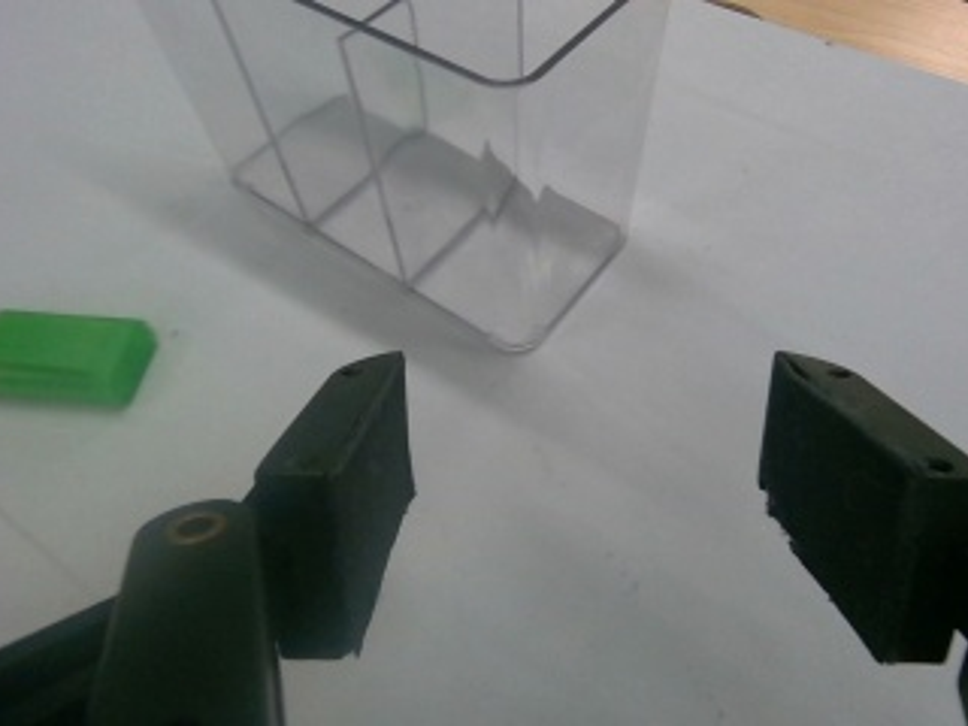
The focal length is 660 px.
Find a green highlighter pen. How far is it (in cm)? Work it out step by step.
Pixel: (13, 355)
Edge pixels: (17, 393), (23, 311)
Apparent span = sqrt((23 - 17)^2 + (393 - 311)^2) = 82 px
Physical span ≈ 2.2 cm
Depth = focal length * physical span / apparent span = 660 * 2.2 / 82 = 17.7 cm
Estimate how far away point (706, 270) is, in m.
0.201
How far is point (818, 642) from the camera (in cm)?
14.5
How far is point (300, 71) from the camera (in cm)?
14.8
